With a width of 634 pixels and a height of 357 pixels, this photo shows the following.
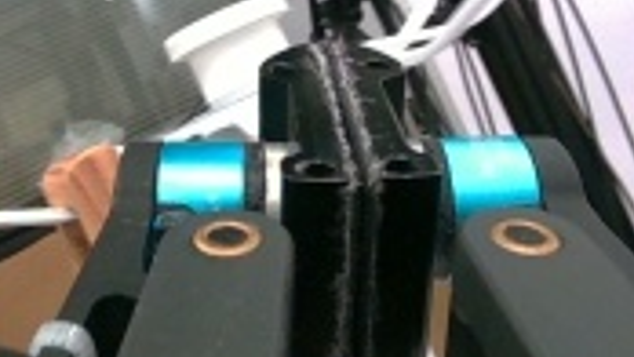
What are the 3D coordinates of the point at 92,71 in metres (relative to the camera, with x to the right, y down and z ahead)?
(-0.735, -0.352, 2.520)

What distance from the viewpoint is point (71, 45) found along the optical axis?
2.49 m

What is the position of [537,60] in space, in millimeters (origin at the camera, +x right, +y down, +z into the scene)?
(330, -182, 1215)

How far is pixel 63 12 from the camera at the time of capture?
2476 mm

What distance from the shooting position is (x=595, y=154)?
1220 millimetres

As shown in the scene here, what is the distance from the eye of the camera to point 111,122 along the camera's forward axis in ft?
8.36

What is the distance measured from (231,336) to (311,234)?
0.03 metres

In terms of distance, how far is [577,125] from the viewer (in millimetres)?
1218

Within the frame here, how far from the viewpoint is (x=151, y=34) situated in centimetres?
260.6

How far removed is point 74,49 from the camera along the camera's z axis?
249.2 centimetres

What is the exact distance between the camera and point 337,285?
8.9cm

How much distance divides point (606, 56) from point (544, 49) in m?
1.04

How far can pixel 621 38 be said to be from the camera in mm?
2184

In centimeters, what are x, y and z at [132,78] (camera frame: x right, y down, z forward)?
(-61.4, -33.5, 257.8)
